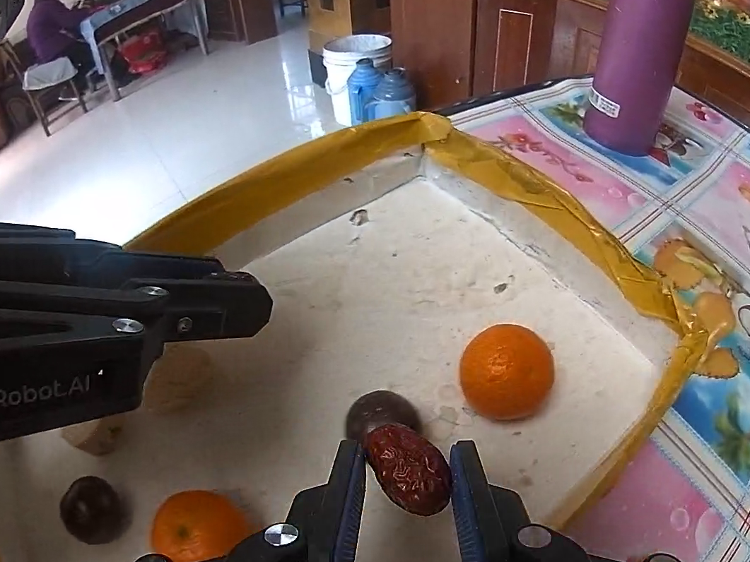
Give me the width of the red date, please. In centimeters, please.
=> 1.9 centimeters
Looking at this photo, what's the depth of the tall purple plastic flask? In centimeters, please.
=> 24.1 centimeters
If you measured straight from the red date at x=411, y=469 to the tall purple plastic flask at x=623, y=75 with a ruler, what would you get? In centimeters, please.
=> 30.5 centimeters
